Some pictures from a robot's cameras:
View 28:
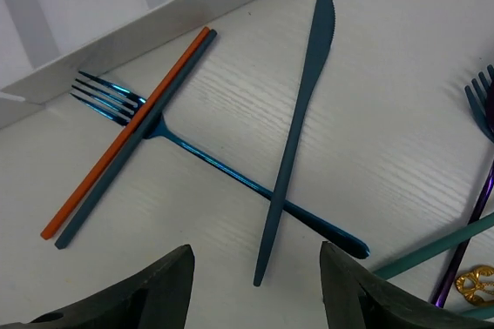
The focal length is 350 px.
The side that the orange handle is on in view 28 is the left.
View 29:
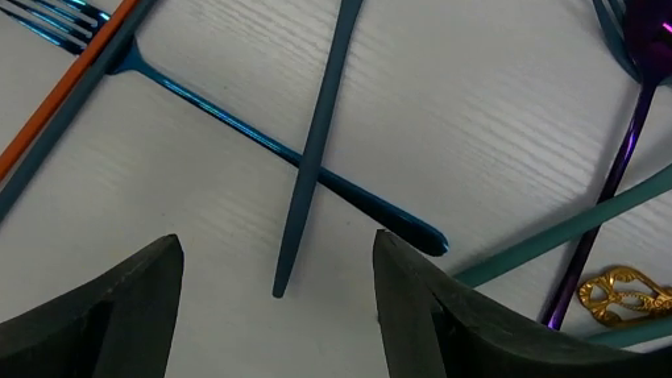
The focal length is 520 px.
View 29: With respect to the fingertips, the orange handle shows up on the left side of the frame.
